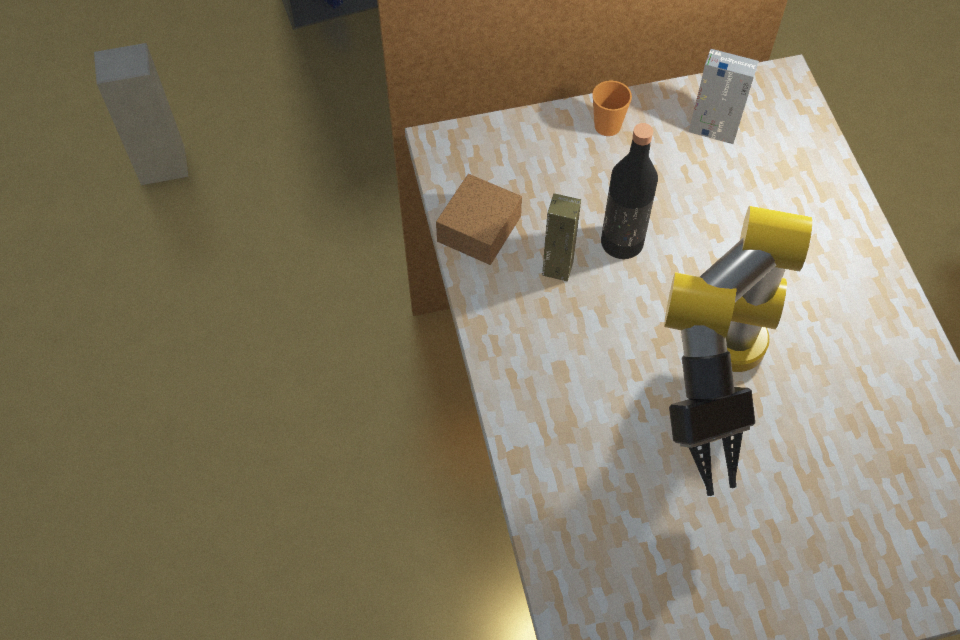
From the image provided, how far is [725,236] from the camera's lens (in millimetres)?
1972

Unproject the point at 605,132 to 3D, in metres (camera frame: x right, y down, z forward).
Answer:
(0.233, -0.348, 2.075)

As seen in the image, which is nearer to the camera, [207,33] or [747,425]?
[747,425]

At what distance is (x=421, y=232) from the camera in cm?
261.7

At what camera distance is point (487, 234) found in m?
1.900

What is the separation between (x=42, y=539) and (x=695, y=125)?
5.814 ft

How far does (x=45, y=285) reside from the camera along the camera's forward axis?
9.803 feet

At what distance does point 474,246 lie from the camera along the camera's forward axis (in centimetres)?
191.8

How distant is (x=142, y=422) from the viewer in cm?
278.5

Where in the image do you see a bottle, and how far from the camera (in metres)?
[630,198], 1.796 metres

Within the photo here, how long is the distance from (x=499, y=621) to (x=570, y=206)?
115.3 centimetres

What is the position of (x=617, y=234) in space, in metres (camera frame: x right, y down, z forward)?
(0.233, -0.145, 1.890)

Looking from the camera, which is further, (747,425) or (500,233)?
(500,233)

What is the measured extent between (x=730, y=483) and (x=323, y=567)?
124.8 cm

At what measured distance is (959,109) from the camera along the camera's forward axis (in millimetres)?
3282

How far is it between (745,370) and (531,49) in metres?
0.776

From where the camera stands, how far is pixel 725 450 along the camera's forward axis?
1644 mm

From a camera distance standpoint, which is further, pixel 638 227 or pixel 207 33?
pixel 207 33
